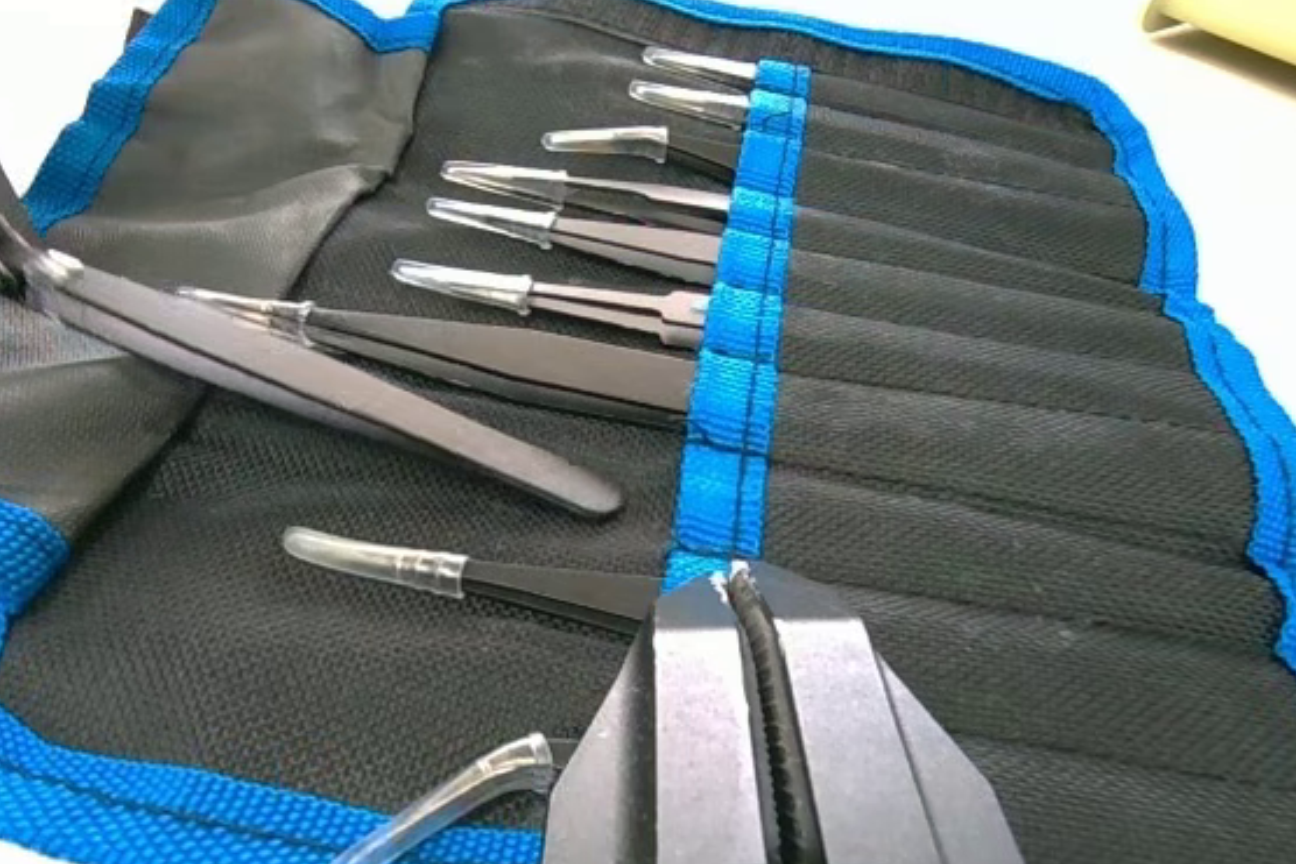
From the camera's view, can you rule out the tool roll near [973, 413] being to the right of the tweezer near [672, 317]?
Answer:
No.
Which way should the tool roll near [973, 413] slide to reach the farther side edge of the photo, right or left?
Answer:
Left.
